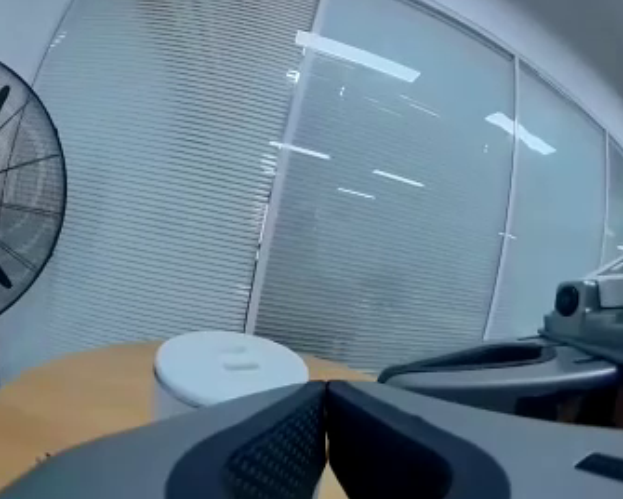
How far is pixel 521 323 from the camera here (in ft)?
4.078

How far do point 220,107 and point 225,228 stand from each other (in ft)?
1.451

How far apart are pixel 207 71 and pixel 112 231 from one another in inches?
26.67

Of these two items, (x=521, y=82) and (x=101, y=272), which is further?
(x=521, y=82)

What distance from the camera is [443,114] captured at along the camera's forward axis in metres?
1.093

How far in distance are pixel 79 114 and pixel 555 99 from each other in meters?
2.429

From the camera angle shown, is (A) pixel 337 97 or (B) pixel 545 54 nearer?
(A) pixel 337 97

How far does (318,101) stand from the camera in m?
0.987

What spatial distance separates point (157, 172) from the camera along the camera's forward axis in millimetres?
893

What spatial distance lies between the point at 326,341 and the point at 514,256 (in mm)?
1013

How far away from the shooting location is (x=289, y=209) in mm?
978

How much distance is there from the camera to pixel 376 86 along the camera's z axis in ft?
3.380

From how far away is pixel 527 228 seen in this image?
121.5 cm

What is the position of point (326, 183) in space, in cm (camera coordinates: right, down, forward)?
(5.4, -24.1, 100.1)

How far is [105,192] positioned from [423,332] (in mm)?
1355

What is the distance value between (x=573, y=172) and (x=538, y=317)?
3.020 ft

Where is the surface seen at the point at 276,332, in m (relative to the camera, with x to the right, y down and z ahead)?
(-0.128, 0.300, 0.987)

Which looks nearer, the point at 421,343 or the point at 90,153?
the point at 90,153

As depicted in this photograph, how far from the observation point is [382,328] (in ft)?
3.524

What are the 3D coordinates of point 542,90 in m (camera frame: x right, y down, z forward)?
(1.351, -0.940, 1.225)

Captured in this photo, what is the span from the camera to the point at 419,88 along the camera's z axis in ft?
3.502
